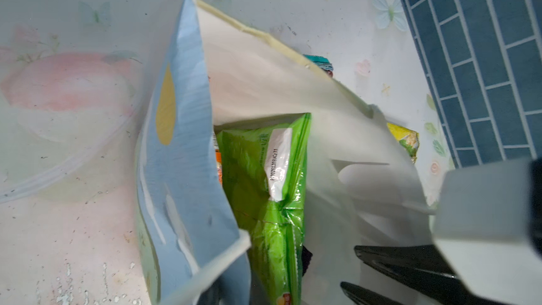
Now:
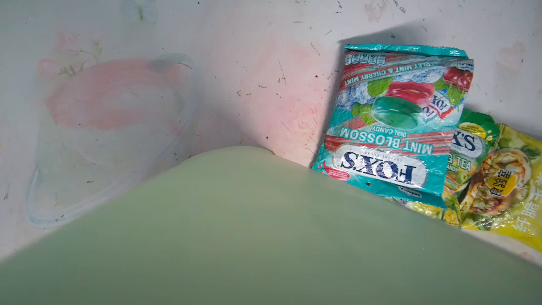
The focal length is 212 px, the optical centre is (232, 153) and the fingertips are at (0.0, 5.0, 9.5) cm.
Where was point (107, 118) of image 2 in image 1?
[63, 100]
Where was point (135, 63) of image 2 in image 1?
[91, 56]
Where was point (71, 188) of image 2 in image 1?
[24, 164]
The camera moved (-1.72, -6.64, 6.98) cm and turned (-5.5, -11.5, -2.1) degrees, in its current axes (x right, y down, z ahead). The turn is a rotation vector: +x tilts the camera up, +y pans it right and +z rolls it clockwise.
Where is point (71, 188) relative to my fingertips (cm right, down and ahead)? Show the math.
In image 1: (24, 164)
Lens distortion: small
Corrected for the turn = (24, 164) rotated by (5.5, 11.5, 2.1) degrees = (95, 138)
Shift in y = 138 - 188 = -50 px
Pixels from centre = 138 - 153 = -15 px
Depth = (focal length * move down - pixels from centre * move ahead) / shift = (212 * (-6.64) - (-15) * 6.98) / (-50) = (-1407.68 - (-104.7)) / (-50) = -1302.98 / (-50) = 26.1 cm
Right of the camera ~ -19.8 cm
Down from the camera ~ 3.9 cm
From the fingertips = (right, down, depth) - fingertips = (-19.8, 3.9, 26.1) - (0.0, 5.0, 9.5) = (-19.8, -1.1, 16.6) cm
If I closed now, would that point be between the fingertips? no
